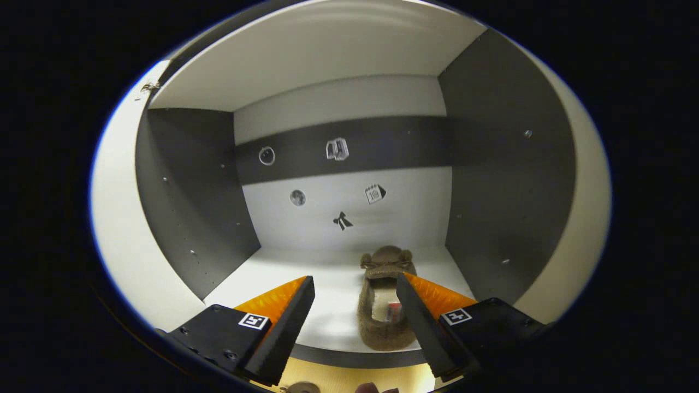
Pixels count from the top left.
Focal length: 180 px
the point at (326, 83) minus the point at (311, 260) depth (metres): -0.083
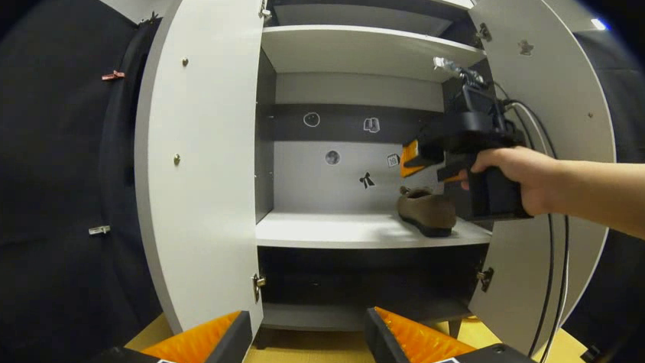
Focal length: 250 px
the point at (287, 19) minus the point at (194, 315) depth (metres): 0.368
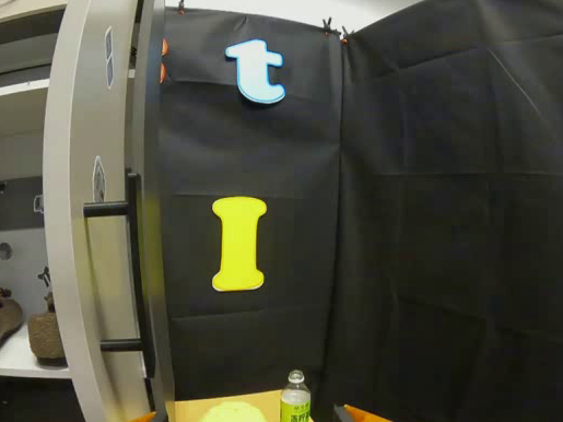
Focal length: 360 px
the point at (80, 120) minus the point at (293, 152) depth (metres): -0.977
